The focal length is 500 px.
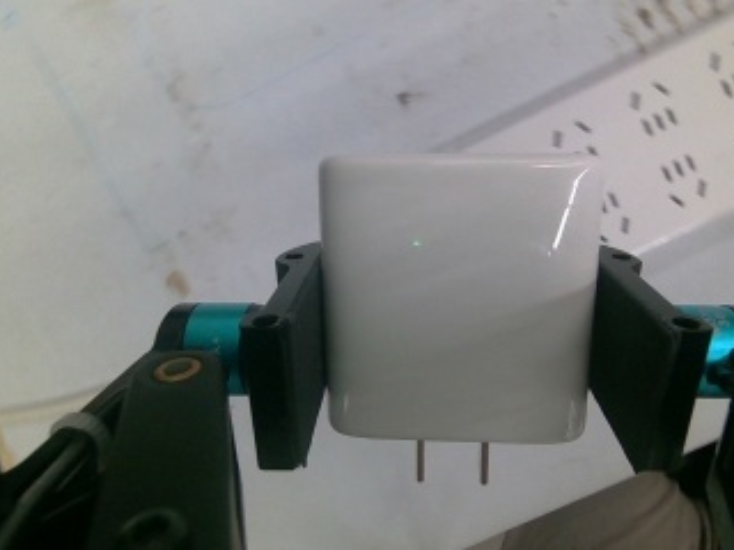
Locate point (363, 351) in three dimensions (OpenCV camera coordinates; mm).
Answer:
(0, 14, 93)

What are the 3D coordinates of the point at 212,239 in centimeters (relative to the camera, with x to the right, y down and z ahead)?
(-8.7, -2.0, 29.0)

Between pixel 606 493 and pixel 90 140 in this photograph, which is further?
pixel 606 493

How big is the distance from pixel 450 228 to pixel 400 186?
0.44 inches

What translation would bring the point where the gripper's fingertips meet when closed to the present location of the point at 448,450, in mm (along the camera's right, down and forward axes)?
(30, 102, 183)

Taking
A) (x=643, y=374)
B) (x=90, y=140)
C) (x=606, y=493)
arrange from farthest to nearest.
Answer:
(x=606, y=493) > (x=90, y=140) > (x=643, y=374)

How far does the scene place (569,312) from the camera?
8.7 centimetres

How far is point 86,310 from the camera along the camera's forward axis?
0.993ft

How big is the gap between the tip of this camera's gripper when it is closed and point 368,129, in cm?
18.3

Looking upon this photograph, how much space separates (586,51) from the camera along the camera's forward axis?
10.12 inches

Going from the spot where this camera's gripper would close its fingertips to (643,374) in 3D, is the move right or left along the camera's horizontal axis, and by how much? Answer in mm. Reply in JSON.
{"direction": "right", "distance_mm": 24}

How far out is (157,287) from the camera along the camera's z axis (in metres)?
0.30

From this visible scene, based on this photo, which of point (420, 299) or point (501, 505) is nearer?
point (420, 299)

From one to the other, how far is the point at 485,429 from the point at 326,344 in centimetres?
3.5

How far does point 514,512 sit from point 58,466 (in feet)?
0.95

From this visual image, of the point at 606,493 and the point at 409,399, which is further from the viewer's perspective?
the point at 606,493

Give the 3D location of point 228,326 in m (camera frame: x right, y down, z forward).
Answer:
(-0.024, 0.009, 0.090)

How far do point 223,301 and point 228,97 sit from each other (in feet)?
0.37

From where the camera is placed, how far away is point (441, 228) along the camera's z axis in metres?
0.09

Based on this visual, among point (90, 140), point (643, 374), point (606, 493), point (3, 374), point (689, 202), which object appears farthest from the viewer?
point (606, 493)

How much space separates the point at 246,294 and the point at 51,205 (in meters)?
0.12

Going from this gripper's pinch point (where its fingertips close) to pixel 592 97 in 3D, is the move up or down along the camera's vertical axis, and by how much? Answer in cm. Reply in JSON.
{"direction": "up", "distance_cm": 8.9}

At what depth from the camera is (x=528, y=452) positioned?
11.36 inches

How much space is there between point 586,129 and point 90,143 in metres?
0.27

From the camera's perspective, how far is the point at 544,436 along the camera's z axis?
93 millimetres

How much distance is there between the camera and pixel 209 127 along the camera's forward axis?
11.08 inches

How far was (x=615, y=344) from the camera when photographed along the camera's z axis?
0.272 ft
